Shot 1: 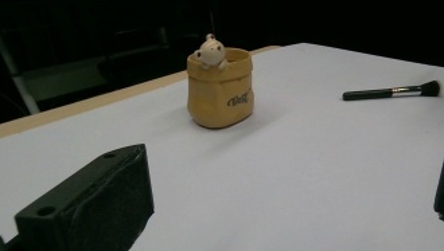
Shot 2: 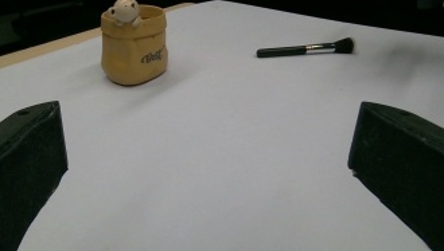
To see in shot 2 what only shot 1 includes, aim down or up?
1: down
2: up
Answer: 2
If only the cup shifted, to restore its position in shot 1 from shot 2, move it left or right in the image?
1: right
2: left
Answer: 1
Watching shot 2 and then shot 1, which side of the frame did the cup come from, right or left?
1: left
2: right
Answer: 1
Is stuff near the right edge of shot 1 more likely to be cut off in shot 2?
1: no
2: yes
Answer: 1
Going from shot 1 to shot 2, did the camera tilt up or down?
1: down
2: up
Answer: 1
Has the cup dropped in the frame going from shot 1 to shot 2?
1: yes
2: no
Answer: 2
